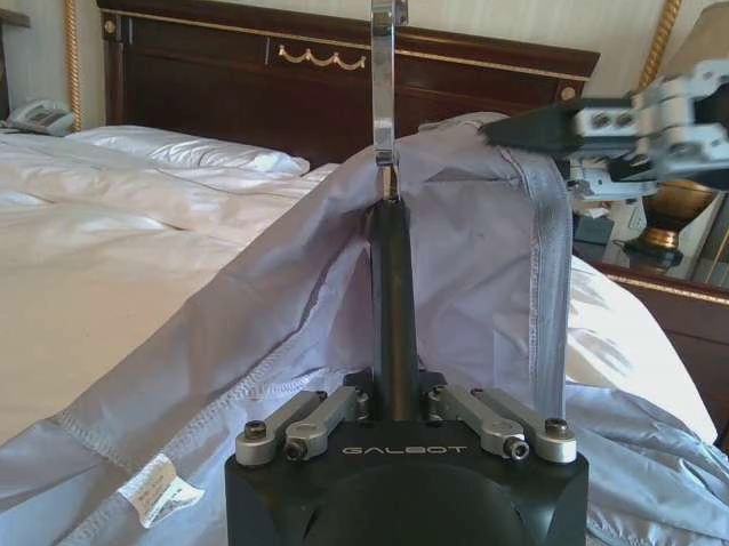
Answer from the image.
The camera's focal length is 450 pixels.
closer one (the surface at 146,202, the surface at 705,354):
The surface at 146,202
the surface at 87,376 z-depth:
0.42 m
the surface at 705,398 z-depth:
1.28 m
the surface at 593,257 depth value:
1.33 m
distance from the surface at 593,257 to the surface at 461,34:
0.91 m
